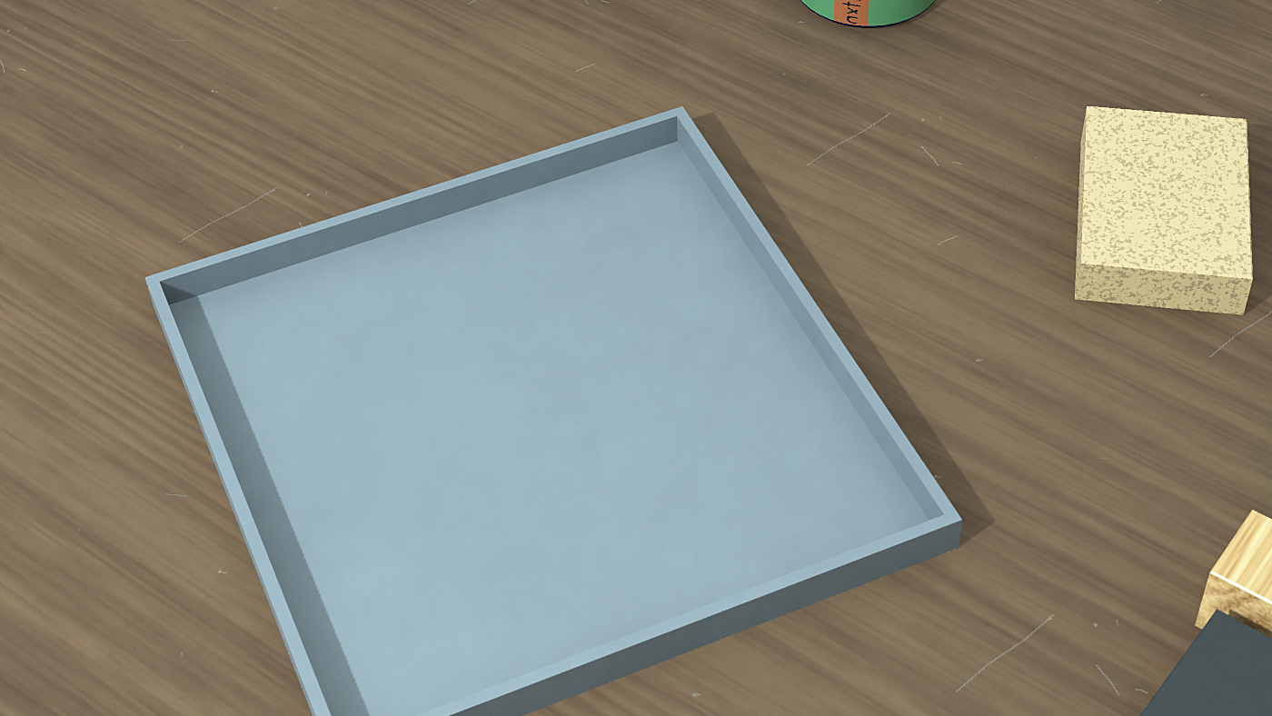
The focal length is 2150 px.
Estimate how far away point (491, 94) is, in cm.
117.2
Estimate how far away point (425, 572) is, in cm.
95.8
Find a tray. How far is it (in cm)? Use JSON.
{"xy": [539, 429], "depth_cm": 101.1}
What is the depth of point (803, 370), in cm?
102.9
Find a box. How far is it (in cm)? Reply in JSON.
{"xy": [1164, 211], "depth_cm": 105.8}
